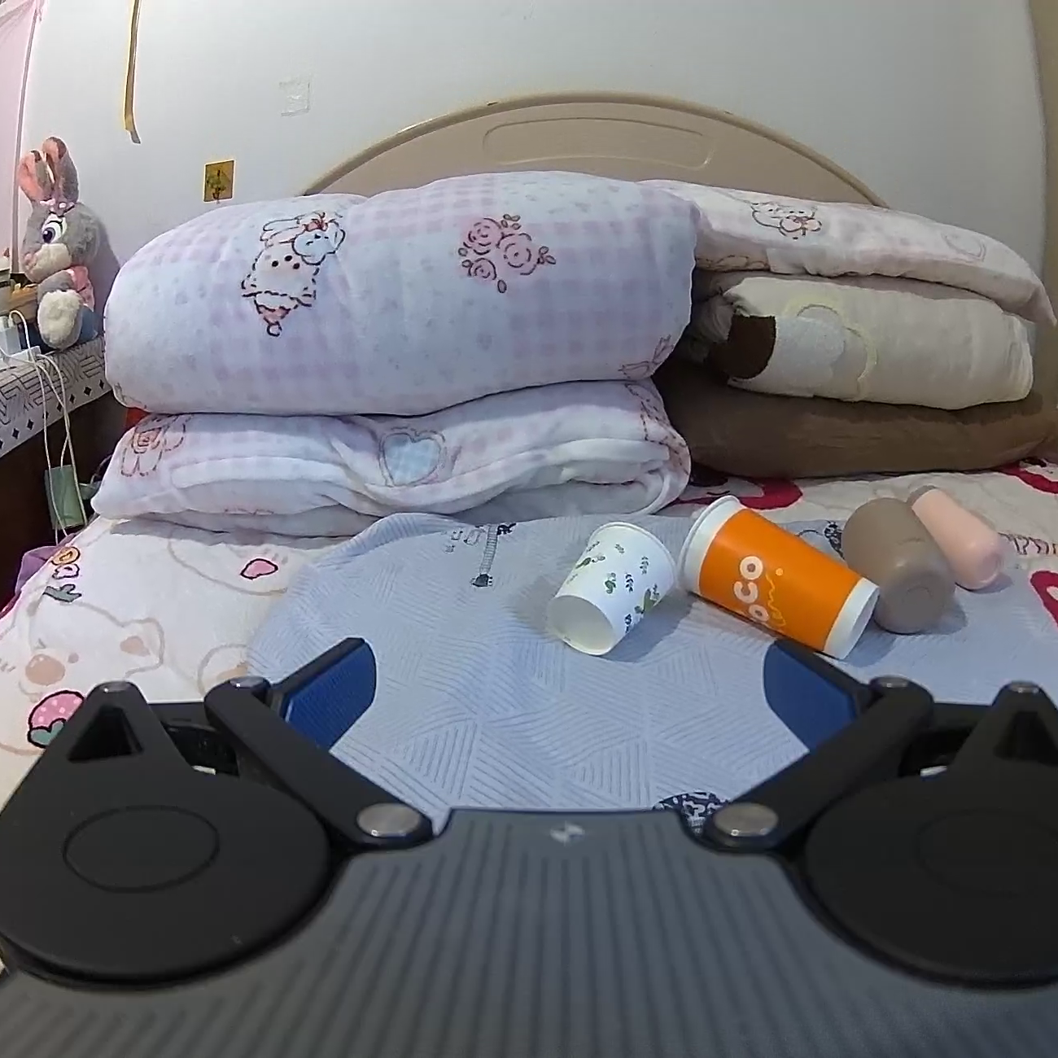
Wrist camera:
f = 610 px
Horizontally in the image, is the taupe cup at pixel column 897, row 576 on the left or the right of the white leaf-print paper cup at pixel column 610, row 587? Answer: right
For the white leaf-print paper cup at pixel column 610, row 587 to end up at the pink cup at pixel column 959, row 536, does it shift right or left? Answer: right
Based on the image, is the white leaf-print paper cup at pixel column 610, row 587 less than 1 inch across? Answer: no
